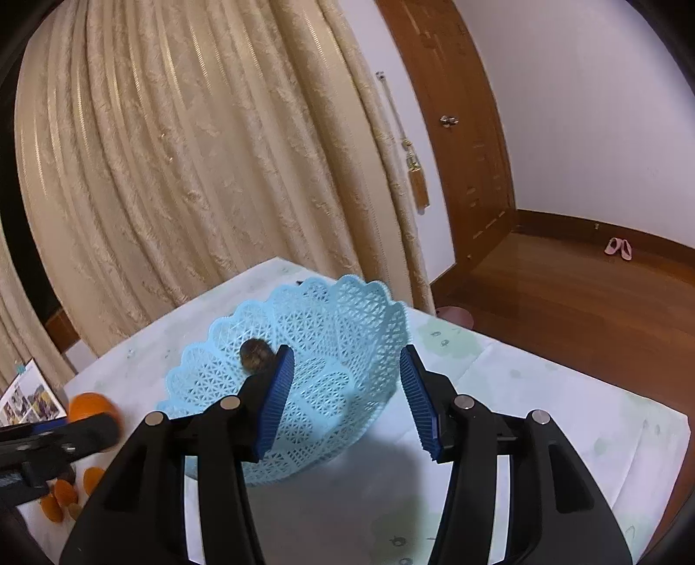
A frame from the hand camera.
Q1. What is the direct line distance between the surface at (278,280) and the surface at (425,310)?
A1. 31.7 inches

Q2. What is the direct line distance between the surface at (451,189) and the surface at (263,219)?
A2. 41.4 inches

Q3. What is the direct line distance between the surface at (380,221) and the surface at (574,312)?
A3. 44.8 inches

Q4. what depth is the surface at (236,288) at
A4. 19.3 inches

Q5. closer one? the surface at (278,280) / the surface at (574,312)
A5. the surface at (278,280)

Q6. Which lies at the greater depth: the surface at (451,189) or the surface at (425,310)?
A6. the surface at (451,189)

